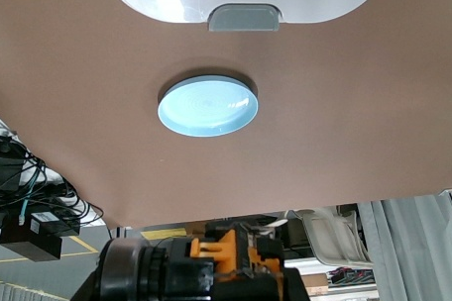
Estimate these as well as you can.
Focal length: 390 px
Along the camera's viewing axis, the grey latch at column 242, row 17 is 33.9 cm out.
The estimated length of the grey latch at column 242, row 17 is 6.5 cm.
